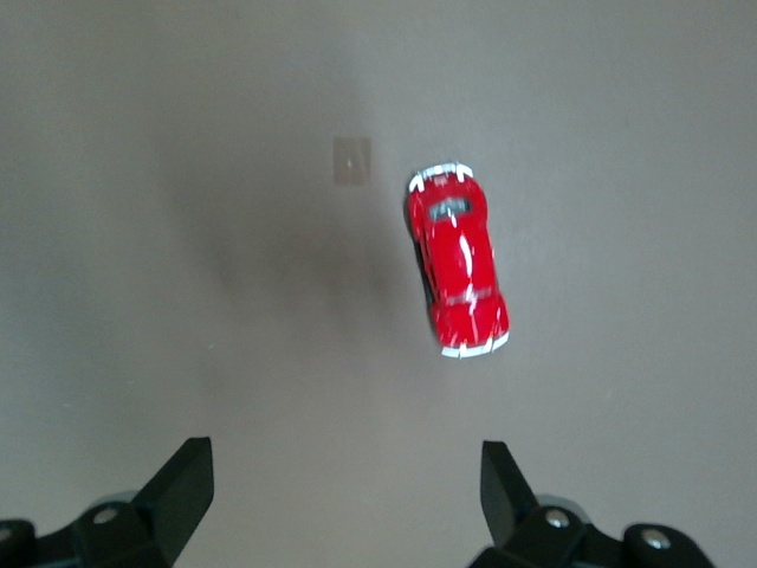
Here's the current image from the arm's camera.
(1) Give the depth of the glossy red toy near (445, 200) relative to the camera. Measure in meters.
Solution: ~0.262 meters.
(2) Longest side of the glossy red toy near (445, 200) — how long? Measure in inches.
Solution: ~4.6 inches.
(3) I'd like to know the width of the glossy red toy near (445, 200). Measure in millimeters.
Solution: ~42 millimeters.
